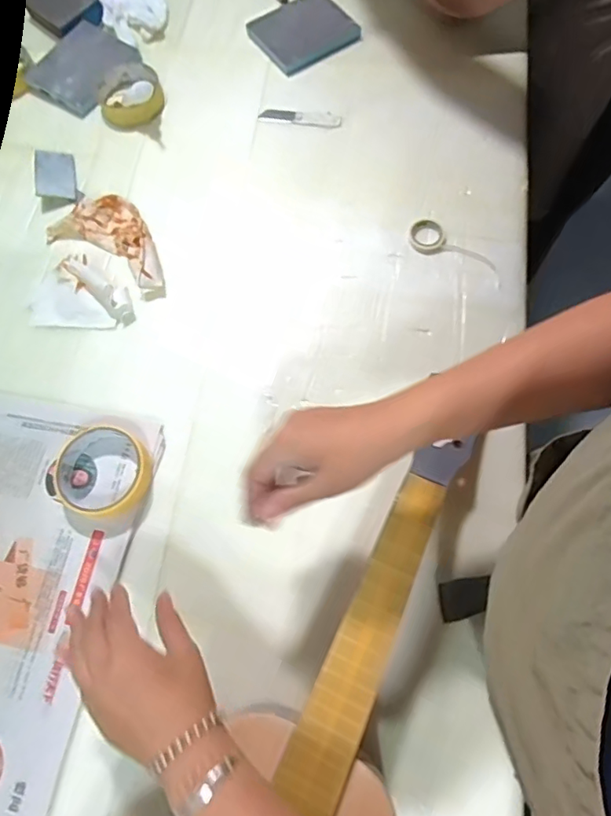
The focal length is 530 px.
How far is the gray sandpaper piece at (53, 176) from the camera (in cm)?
63.7
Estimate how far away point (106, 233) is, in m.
0.589
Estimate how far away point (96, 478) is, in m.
0.488
